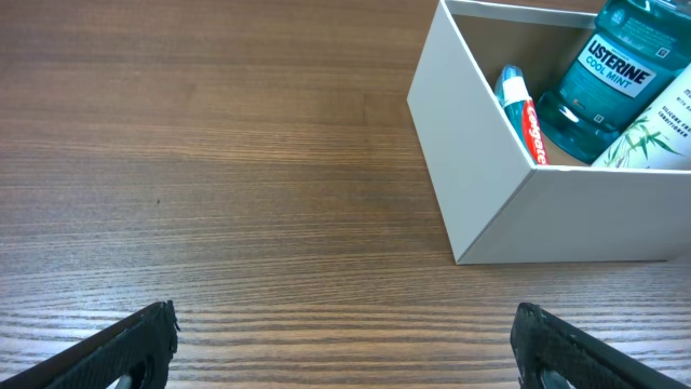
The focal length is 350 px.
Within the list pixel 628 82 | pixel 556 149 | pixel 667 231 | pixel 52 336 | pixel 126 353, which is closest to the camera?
pixel 126 353

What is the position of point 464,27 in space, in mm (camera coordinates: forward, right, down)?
(292, 99, -141)

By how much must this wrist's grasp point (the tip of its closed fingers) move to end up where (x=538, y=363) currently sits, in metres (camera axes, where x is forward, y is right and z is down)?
(-0.012, 0.047, 0.006)

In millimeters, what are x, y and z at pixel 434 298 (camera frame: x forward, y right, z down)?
(230, 58, 68)

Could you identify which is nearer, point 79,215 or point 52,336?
point 52,336

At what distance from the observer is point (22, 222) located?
0.224m

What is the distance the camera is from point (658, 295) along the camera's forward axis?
255mm

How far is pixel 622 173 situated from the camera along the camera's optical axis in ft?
0.565

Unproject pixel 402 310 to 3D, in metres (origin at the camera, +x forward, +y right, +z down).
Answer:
(0.222, 0.035, 0.073)

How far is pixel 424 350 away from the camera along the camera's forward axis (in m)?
0.209

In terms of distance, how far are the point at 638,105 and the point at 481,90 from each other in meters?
0.167

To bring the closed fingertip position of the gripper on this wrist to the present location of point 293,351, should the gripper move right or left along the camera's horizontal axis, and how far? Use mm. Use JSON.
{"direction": "left", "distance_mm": 30}

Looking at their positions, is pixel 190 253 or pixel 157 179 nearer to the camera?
pixel 190 253

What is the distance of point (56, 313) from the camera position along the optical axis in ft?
0.637

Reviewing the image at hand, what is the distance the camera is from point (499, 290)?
0.241 meters

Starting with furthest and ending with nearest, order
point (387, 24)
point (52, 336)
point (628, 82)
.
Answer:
point (387, 24), point (628, 82), point (52, 336)

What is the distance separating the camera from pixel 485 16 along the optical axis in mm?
287

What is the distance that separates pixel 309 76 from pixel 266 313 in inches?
9.78

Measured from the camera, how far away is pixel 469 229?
9.16 inches

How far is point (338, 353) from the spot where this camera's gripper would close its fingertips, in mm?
121

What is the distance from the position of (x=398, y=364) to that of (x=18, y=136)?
0.323 m

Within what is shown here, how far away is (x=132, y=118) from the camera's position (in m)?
0.294

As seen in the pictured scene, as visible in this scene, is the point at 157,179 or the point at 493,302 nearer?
the point at 493,302

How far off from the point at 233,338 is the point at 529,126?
10.00 inches

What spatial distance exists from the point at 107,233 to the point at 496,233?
248 mm

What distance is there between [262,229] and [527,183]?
0.167 metres

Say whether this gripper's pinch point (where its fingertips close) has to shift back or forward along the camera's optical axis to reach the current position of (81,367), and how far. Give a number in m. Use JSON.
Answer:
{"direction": "back", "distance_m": 0.032}
